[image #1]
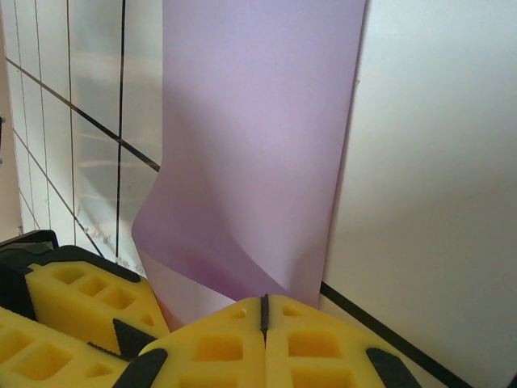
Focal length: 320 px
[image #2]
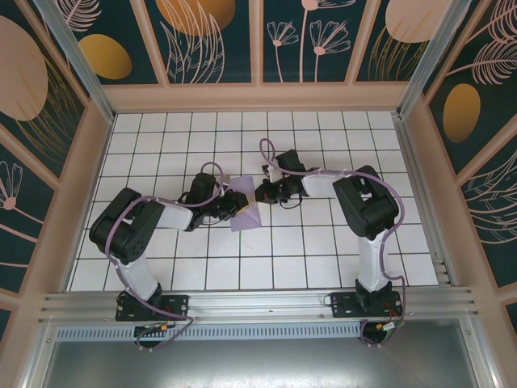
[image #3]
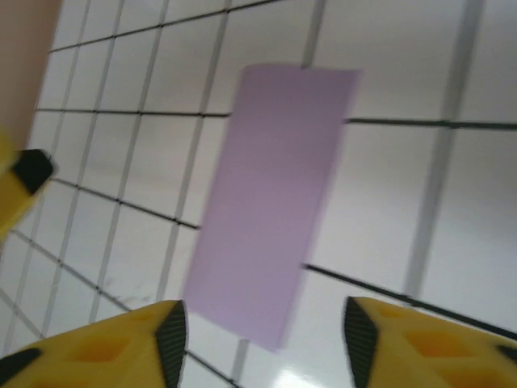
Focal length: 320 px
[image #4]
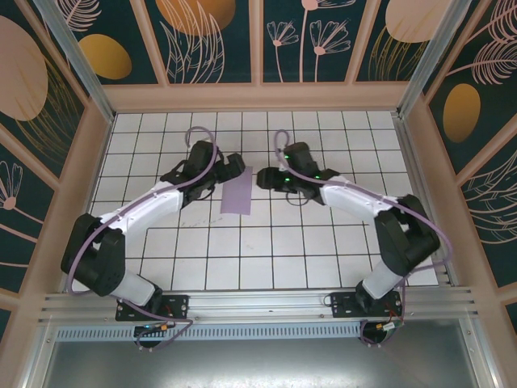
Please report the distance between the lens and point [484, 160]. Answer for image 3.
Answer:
16.4 centimetres
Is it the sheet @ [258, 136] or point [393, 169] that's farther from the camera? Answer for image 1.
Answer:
The sheet @ [258, 136]
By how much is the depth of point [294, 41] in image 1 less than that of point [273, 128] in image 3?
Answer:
15.3 centimetres
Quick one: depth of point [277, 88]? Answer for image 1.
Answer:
9.7 centimetres
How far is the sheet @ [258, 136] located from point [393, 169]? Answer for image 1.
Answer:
4.6 centimetres
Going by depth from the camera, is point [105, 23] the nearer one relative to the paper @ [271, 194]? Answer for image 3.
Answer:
No
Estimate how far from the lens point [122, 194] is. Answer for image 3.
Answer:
35.0 centimetres
